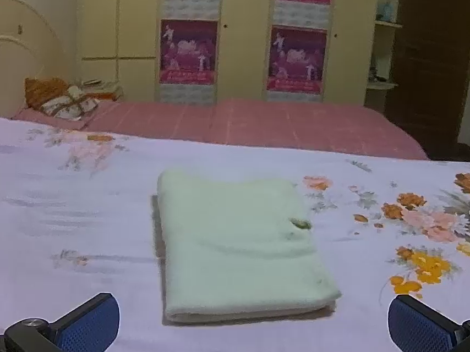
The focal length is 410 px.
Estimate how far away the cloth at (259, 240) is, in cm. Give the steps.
True span ≈ 18.2 cm
Edges: (165, 246), (312, 237)
Apparent span = √((312 - 165)² + (246 - 237)²) = 147 px
Distance from the camera = focal length × true span / apparent span = 410 × 18.2 / 147 = 50.8 cm
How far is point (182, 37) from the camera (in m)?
2.474
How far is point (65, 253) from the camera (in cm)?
45.4
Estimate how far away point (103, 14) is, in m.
2.307
